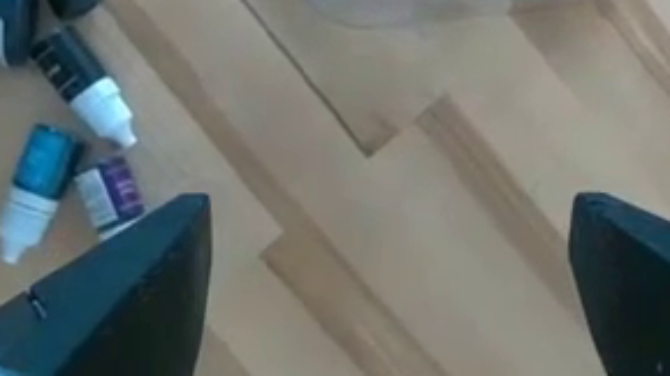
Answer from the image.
* **measured depth of point (22, 121):** 28 centimeters
* **point (103, 293) distance from lens:** 8 centimeters
* **est. distance point (478, 228) to point (135, 314):** 25 centimeters
* **point (386, 24) distance from lens:** 31 centimeters
* **point (383, 179)/point (135, 314) farther from lens:** point (383, 179)
* **point (478, 228) depth (from camera):** 31 centimeters
